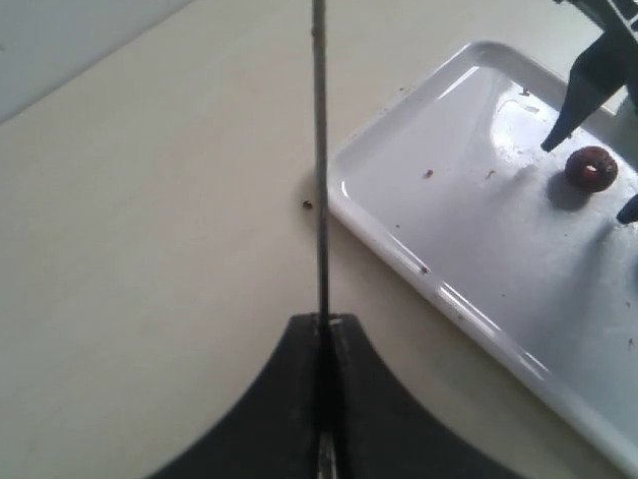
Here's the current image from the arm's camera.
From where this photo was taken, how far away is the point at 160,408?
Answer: About 9.4 in.
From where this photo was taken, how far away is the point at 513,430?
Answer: About 9.8 in.
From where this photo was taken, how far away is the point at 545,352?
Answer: About 10.4 in.
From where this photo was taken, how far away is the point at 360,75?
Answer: About 13.5 in.
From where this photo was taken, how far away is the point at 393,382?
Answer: About 3.4 in.
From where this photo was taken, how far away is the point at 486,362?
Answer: About 10.3 in.
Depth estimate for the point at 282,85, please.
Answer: About 13.2 in.
